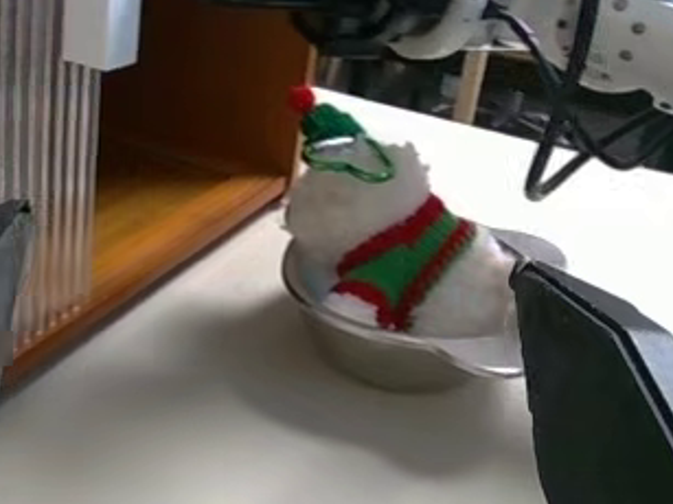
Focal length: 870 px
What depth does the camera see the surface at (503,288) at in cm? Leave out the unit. 39.6
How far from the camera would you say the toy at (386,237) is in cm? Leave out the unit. 39.3
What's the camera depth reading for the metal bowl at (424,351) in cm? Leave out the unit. 37.1
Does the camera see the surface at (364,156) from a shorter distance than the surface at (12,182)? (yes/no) no
